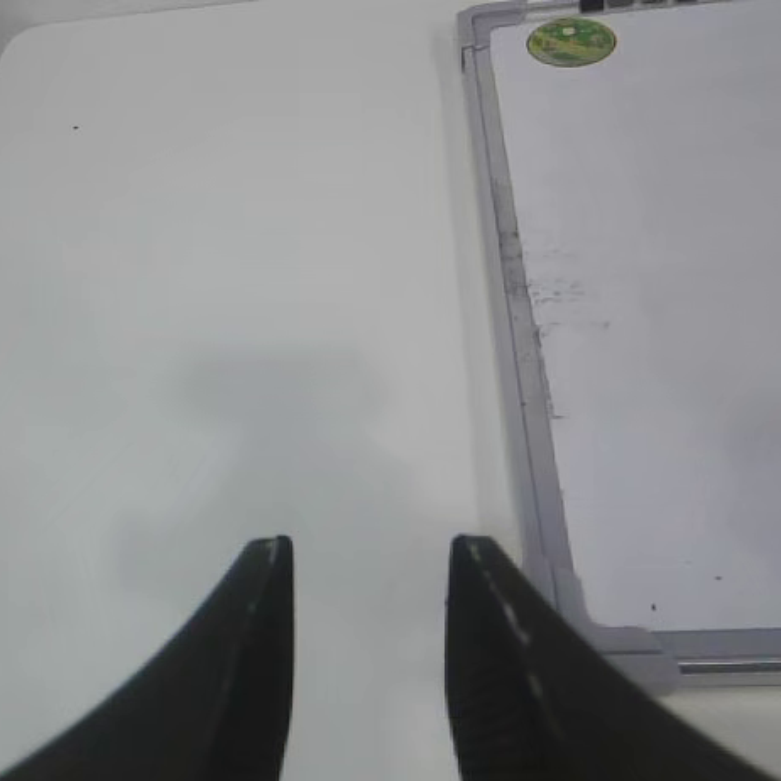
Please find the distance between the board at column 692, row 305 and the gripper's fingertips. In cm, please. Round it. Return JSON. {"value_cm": 31}
